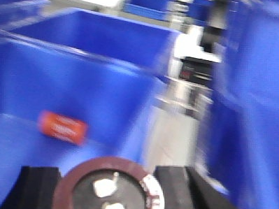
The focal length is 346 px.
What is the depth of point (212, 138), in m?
0.672
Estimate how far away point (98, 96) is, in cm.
63.2
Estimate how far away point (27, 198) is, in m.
0.090
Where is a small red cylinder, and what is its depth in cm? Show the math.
Position in the image: (63, 128)
Opposite edges: (58, 139), (66, 116)
Apparent span = sqrt((66 - 58)^2 + (139 - 116)^2) = 24 px
Actual span ≈ 4.5 cm
Distance = focal length * actual span / apparent span = 346 * 4.5 / 24 = 64.9 cm
